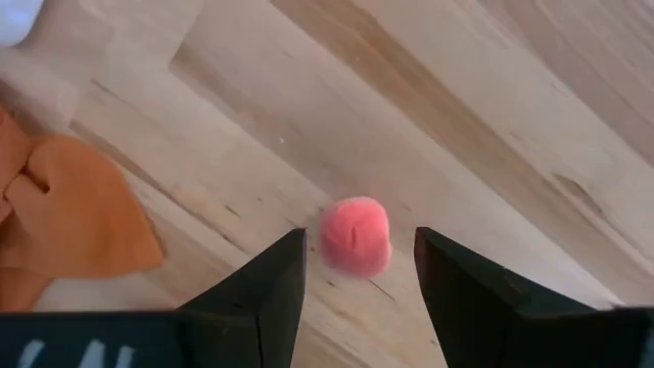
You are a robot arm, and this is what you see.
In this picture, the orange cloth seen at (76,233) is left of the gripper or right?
left

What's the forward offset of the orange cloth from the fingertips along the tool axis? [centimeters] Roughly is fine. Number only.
2

